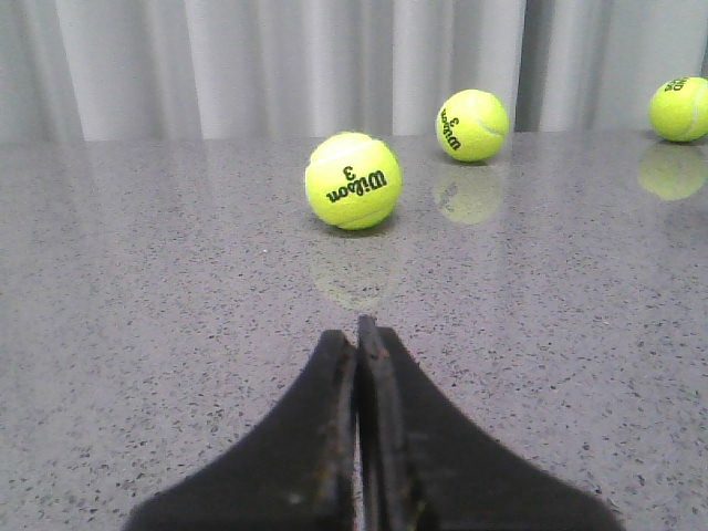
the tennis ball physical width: 63 mm
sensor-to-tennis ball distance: 340 mm
